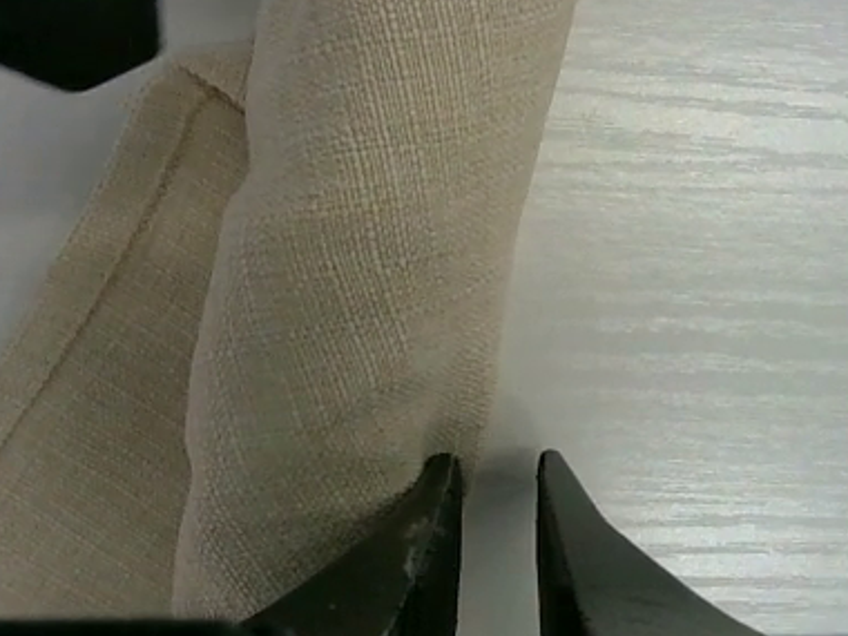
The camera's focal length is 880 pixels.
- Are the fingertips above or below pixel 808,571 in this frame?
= above
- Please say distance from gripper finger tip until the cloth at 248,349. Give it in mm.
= 48
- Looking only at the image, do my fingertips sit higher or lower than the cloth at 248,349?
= lower
